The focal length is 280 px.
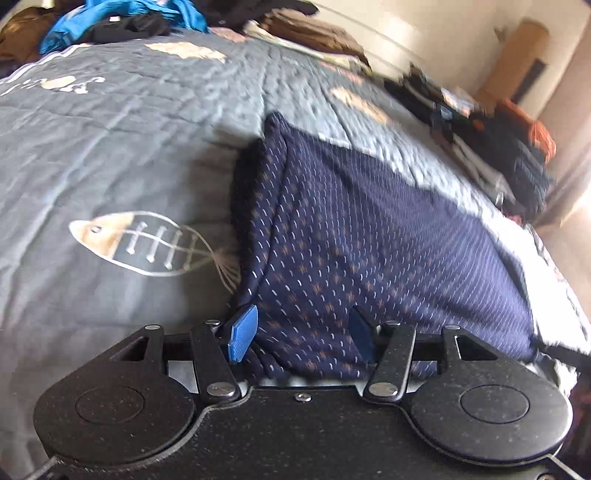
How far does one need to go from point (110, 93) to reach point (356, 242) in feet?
1.16

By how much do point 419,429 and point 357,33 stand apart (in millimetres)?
1852

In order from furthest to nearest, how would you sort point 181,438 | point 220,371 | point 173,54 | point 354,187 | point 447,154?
point 447,154 > point 173,54 > point 354,187 > point 220,371 > point 181,438

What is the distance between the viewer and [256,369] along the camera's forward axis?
0.14 meters

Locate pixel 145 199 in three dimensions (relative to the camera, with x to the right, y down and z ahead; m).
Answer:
(-0.117, -0.034, 0.181)

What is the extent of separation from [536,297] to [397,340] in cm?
53.8

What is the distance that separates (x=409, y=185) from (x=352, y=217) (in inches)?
6.65

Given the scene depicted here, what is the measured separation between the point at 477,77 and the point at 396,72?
0.77m

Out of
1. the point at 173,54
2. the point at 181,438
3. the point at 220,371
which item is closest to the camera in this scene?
the point at 181,438

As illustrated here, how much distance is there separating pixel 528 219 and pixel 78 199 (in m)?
1.05

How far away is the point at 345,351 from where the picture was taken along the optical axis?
16.2 centimetres

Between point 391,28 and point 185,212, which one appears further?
point 391,28

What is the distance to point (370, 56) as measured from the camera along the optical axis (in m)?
1.41

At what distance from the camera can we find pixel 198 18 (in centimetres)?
73.8

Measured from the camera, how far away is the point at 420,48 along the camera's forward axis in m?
1.40

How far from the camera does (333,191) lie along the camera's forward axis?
9.76 inches

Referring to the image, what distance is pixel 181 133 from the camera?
0.844ft

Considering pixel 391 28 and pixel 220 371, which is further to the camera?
pixel 391 28

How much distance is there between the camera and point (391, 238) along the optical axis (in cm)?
23.6

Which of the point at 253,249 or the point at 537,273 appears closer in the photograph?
the point at 253,249

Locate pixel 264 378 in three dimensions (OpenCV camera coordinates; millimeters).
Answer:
(-21, 73, 139)

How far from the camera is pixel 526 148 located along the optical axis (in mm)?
581

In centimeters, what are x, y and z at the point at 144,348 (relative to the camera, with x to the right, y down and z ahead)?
(-5.6, 3.7, 8.2)
